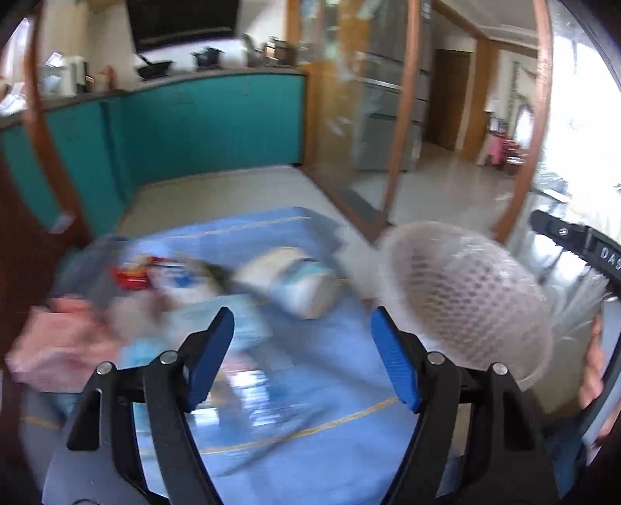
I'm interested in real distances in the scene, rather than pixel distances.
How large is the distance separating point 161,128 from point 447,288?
69.17 inches

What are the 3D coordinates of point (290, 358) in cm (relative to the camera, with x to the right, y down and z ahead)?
(-1.9, 10.2, 21.6)

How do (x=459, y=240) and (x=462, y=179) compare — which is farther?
(x=462, y=179)

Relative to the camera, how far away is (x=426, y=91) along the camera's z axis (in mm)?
1532

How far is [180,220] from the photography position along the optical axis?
3.815 ft

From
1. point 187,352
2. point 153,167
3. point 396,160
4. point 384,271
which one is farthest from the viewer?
point 153,167

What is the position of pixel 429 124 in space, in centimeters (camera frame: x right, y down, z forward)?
(236.0, -249.1, 378.0)

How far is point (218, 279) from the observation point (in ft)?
0.902

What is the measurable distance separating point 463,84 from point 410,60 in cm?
392.1

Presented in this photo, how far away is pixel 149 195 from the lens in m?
1.347

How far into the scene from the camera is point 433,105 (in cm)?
352.1

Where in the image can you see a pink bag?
[57,342]

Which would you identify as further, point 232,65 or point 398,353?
point 232,65

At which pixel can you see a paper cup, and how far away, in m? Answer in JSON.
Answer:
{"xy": [295, 280], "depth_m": 0.242}

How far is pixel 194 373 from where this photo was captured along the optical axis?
64 millimetres

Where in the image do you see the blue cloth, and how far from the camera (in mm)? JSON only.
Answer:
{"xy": [303, 412], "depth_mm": 174}

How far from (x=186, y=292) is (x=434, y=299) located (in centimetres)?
40.9

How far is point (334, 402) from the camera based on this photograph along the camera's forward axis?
0.593 feet

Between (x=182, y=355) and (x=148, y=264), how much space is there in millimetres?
256

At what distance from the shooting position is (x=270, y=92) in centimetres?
137.3
